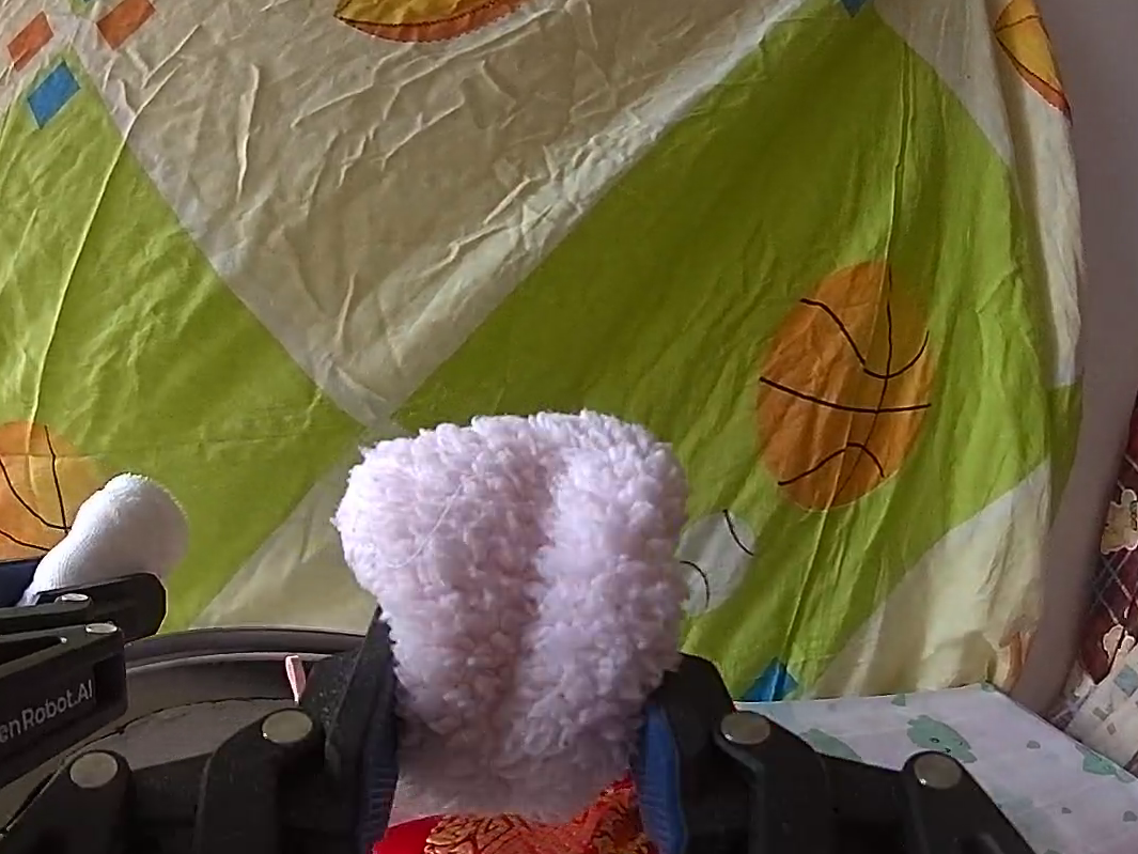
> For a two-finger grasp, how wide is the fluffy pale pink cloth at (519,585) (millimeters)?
48 millimeters.
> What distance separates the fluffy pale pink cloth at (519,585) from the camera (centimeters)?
10.2 centimeters.
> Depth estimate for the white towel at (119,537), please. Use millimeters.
172 millimeters.
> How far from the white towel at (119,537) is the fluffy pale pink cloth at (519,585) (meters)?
0.139 meters.
